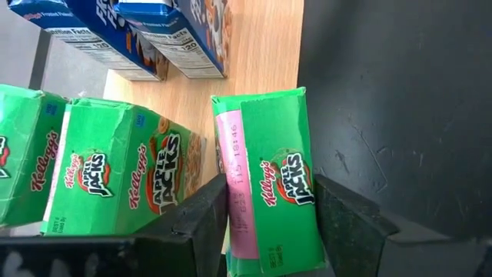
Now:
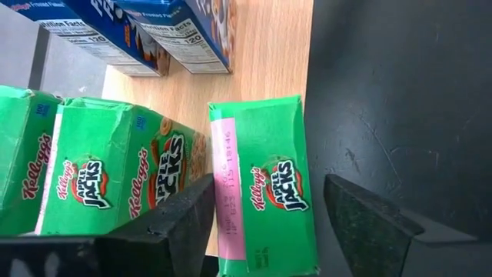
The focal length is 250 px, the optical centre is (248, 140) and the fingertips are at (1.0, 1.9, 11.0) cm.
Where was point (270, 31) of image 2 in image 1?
[263, 39]
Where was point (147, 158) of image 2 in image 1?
[146, 154]
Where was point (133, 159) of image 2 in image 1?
[133, 154]
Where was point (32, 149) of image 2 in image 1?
[41, 145]
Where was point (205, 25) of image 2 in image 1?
[200, 33]
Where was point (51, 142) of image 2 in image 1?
[58, 138]
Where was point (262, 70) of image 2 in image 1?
[255, 75]
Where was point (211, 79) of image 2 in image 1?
[207, 83]
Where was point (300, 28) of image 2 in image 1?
[291, 36]
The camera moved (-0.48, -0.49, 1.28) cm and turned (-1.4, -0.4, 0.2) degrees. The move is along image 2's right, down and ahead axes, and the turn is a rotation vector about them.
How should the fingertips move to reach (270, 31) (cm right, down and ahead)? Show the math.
Match in image 1: (263, 39)
Lens distortion: small
Without the rotation = (263, 39) rotated by (1.4, 0.4, -0.2) degrees = (265, 32)
Disparity in x = 265 − 270 = -5 px, too small to triangulate
Depth by eye ≈ 23.4 cm
Right of the camera = (x − centre x) × depth ÷ focal length = (270 − 248) × 23.4 ÷ 250 = 2.1 cm
Down from the camera = (y − centre y) × depth ÷ focal length = (31 − 140) × 23.4 ÷ 250 = -10.2 cm
From the fingertips = (right, down, depth) − fingertips = (2.1, -10.2, 23.4) − (1.0, 1.9, 11.0) = (1.1, -12.1, 12.4) cm
Between the fingers? no
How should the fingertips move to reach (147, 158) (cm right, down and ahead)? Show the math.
Match in image 1: (146, 154)
Lens distortion: small
Without the rotation = (146, 154) rotated by (1.4, 0.4, -0.2) degrees = (148, 148)
Disparity in y = 148 − 158 = -10 px
Pixels from centre = 148 − 140 = 8 px
Depth = (focal length × move down − pixels from centre × move ahead) ÷ disparity = (250 × (-0.49) − 8 × 1.28) ÷ (-10) = (-122.5 − 10.24) ÷ (-10) = -132.74 ÷ (-10) = 13.3 cm
Right of the camera = (x − centre x) × depth ÷ focal length = (147 − 248) × 13.3 ÷ 250 = -5.4 cm
Down from the camera = (y − centre y) × depth ÷ focal length = (158 − 140) × 13.3 ÷ 250 = 1.0 cm
From the fingertips = (right, down, depth) − fingertips = (-5.4, 1.0, 13.3) − (1.0, 1.9, 11.0) = (-6.4, -0.9, 2.3) cm
Between the fingers? no
